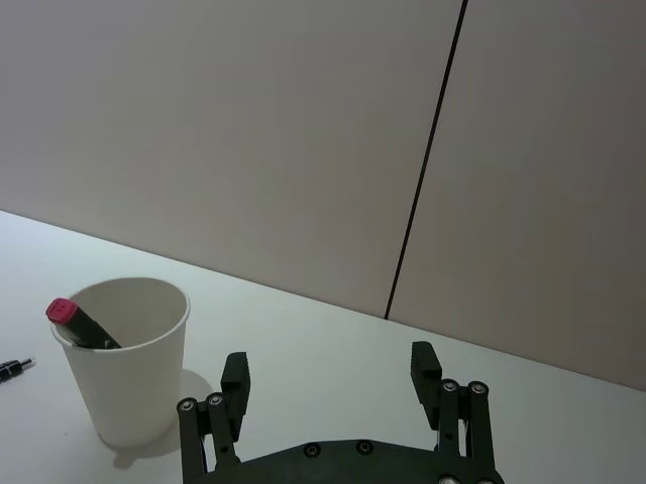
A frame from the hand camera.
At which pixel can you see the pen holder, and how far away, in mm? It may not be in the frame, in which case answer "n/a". 126,373, 316 mm
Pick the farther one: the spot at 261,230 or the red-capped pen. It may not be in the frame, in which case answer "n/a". the spot at 261,230
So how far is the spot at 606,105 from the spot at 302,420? 467 mm
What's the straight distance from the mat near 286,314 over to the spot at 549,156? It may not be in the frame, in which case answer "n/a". n/a
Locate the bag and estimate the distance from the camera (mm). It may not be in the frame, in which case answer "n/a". n/a
